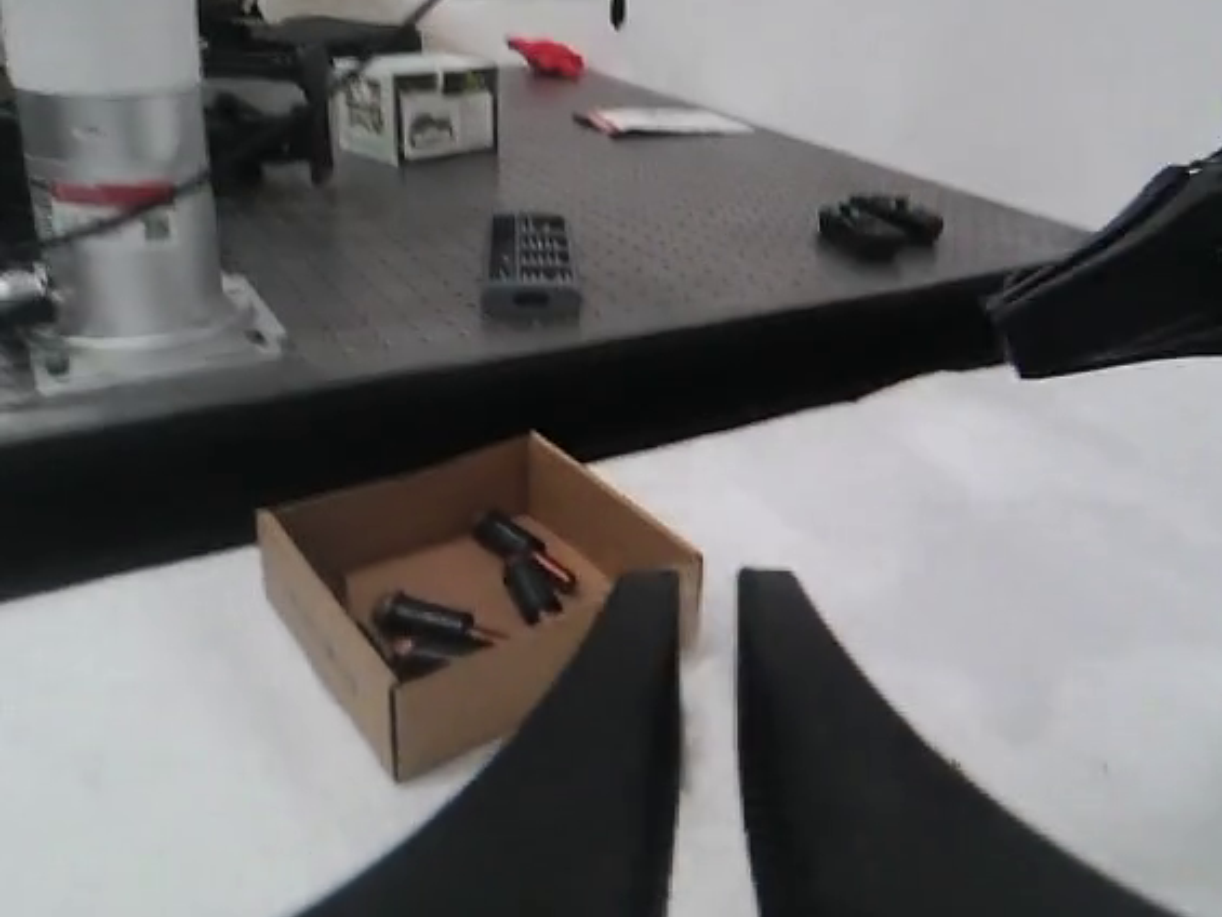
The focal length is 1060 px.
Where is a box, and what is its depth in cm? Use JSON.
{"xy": [466, 721], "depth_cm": 41.6}
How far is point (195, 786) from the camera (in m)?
0.40
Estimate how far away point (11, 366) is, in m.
0.59
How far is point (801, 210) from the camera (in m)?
1.02
